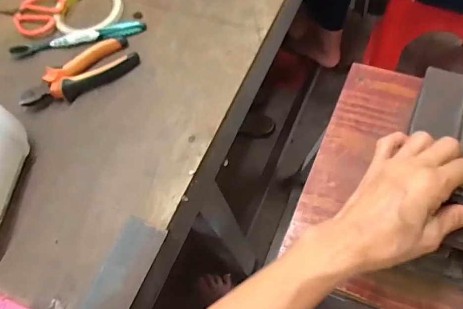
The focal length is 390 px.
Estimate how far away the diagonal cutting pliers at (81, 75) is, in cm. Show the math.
Opposite edges: (24, 107), (132, 52)
Physical size parallel to the image plane ≈ 15.5 cm
Apparent size = sqrt((132 - 24)^2 + (107 - 52)^2) = 121 px
Distance = focal length * physical size / apparent size = 390 * 15.5 / 121 = 50.0 cm
